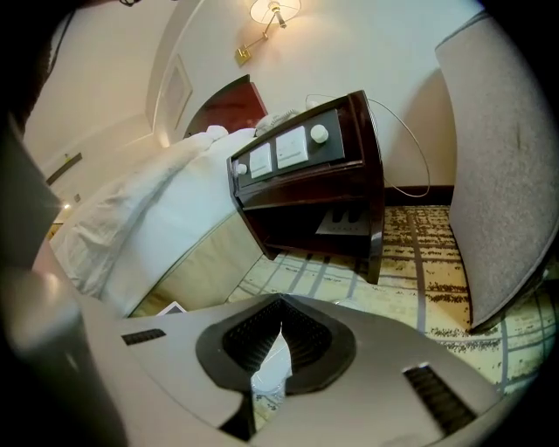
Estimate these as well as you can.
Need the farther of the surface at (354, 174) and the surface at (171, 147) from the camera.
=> surface at (171, 147)
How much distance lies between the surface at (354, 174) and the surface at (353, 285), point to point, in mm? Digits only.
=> 356
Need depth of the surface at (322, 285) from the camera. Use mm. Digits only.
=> 438
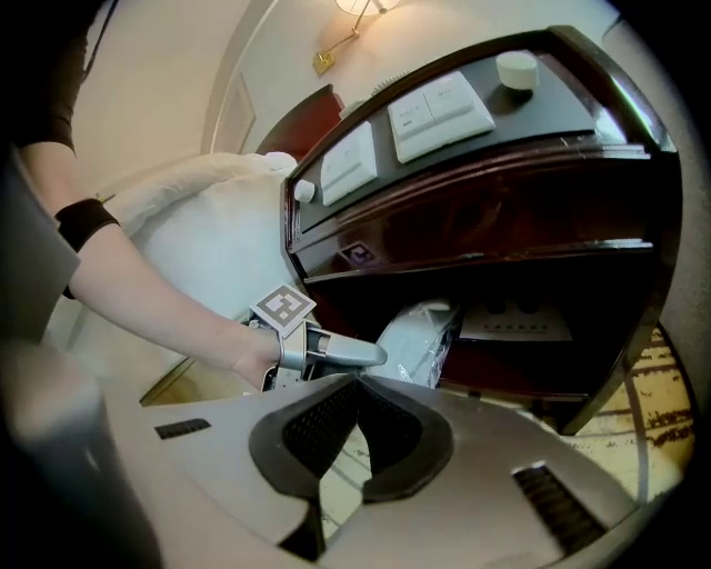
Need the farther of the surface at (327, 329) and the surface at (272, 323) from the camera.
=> surface at (327, 329)
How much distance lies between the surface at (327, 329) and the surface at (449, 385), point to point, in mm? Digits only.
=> 257
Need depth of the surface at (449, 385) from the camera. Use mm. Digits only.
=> 212
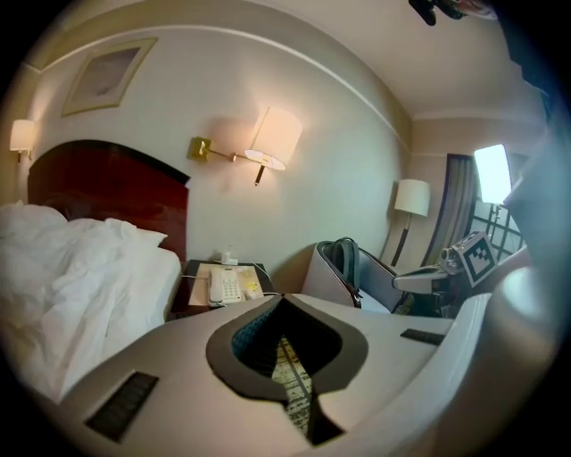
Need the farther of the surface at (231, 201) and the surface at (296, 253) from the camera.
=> surface at (296, 253)
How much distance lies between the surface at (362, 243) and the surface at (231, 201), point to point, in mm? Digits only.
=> 1460
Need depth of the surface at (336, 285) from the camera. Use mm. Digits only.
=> 712
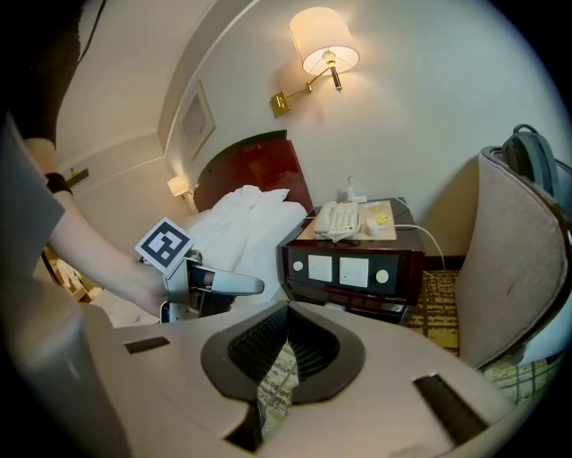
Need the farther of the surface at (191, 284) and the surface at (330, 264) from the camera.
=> surface at (330, 264)
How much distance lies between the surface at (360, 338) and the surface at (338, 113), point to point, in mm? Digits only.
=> 829
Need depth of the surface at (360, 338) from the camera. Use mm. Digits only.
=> 52
